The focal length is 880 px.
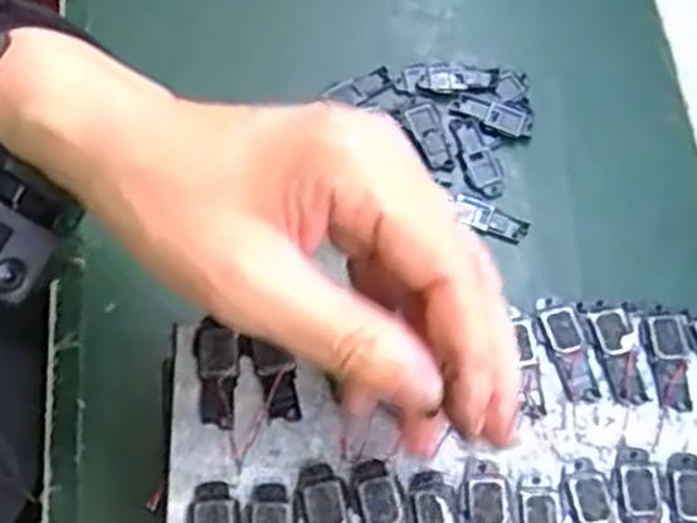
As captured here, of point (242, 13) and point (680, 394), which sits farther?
point (242, 13)

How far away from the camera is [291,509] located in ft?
0.935

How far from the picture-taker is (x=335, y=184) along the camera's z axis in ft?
0.724

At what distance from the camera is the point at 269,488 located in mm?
290

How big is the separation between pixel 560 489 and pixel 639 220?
0.502 feet

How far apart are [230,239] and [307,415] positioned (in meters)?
0.096

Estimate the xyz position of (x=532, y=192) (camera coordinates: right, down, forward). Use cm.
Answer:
(8.6, -3.2, 40.3)

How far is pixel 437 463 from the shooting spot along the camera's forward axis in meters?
0.295

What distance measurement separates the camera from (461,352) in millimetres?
221

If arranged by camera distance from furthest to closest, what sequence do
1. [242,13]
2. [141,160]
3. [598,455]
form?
[242,13] → [598,455] → [141,160]

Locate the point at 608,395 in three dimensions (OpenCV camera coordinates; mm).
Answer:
(92, 47, 306)

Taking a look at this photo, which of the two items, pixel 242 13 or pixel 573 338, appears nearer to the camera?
pixel 573 338

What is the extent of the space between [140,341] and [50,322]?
0.037m

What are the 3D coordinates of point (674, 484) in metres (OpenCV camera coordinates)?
(0.110, 0.075, 0.291)

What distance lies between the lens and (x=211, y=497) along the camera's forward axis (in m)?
0.287

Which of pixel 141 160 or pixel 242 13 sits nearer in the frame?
pixel 141 160

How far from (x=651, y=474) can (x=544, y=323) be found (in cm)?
6.2

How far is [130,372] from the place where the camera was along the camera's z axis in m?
0.369

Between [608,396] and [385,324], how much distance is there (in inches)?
4.65

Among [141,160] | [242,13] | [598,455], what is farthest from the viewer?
[242,13]

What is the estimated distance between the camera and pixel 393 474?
0.291 meters

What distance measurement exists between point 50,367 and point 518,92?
24.5cm

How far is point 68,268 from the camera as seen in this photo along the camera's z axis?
0.379 meters
